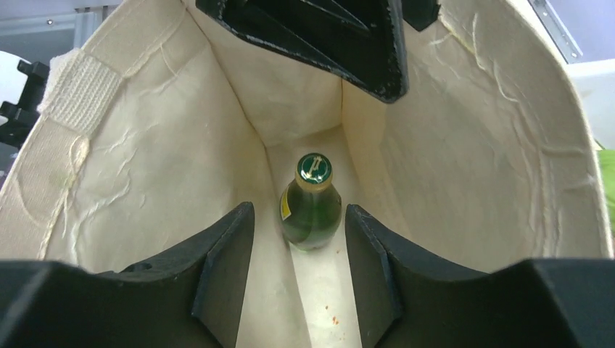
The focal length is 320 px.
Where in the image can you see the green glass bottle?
(312, 199)

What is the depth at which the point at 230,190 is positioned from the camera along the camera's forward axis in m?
0.31

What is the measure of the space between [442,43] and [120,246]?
231mm

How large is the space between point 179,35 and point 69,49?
432 mm

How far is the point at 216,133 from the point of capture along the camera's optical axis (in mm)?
272

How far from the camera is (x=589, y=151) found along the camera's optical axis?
11.2cm

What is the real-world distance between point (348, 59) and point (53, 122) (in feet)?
0.52

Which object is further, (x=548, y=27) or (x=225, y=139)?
(x=548, y=27)

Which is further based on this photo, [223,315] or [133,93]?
[133,93]

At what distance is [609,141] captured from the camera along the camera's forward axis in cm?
42.3

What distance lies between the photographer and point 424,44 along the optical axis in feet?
0.59

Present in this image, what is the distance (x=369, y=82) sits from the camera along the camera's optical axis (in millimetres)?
131

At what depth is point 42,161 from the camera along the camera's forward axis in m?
0.16

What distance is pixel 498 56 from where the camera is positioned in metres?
0.15

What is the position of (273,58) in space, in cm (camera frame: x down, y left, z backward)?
(-9.0, 2.5, -24.7)

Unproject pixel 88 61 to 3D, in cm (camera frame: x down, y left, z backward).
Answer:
(-6.2, 11.9, -17.1)

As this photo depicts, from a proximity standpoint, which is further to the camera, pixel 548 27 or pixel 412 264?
pixel 548 27

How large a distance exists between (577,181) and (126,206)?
0.782ft
